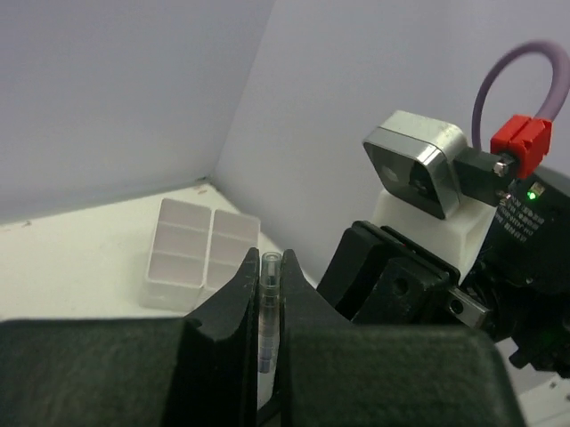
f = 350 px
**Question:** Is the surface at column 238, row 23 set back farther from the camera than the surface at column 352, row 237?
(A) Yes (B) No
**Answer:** A

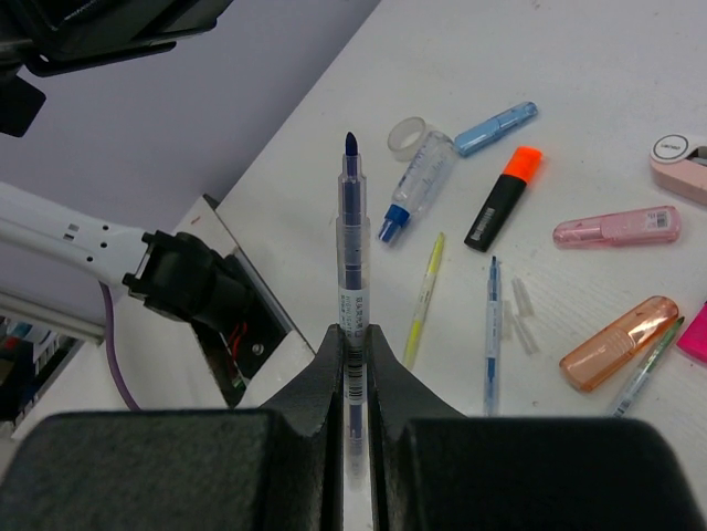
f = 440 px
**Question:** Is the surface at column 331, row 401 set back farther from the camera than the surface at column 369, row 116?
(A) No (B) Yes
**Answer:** A

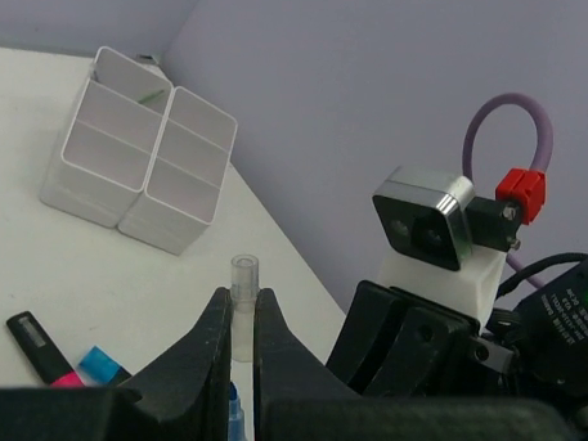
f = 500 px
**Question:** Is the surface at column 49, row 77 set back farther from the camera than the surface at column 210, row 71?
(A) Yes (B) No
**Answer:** B

